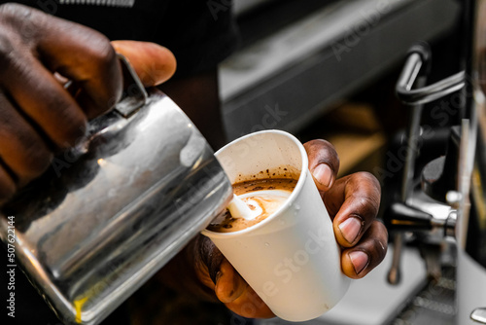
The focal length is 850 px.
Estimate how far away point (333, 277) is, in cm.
58.4
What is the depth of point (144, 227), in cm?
51.9
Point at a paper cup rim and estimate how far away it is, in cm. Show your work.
Pixel: (287, 200)
Edges: (233, 236), (295, 137)
Span in pixels = sqrt((295 - 233)^2 + (236 - 137)^2) = 117 px
True span ≈ 7.6 cm
Depth = focal length * true span / span in pixels = 850 * 7.6 / 117 = 55.2 cm
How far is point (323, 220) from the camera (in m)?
0.569
